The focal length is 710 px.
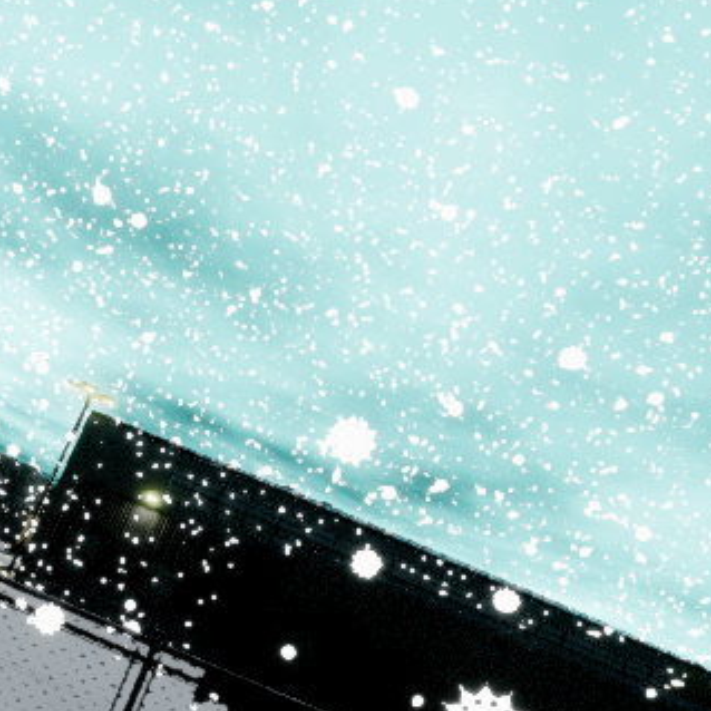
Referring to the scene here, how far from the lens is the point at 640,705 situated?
9.66 meters

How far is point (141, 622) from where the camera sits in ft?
85.6

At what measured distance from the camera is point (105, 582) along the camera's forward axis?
26266 millimetres

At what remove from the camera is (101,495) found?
89.8 feet

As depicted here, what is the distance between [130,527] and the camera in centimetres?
2724

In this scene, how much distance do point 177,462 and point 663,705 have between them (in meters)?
22.1

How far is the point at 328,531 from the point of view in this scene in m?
29.3

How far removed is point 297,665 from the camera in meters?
8.91

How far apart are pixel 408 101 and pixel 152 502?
84.2ft

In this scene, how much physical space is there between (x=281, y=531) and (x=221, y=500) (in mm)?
2831

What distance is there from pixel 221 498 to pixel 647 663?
19034 mm

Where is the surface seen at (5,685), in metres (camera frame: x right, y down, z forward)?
(-5.38, 5.08, 9.56)

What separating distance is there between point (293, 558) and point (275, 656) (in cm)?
185

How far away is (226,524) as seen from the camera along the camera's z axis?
28.2 meters

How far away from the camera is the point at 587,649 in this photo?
99.1ft

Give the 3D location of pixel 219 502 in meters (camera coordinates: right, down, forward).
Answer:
(-5.70, 6.23, 28.58)

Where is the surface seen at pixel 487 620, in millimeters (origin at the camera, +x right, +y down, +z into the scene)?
(1752, 3676, 9678)
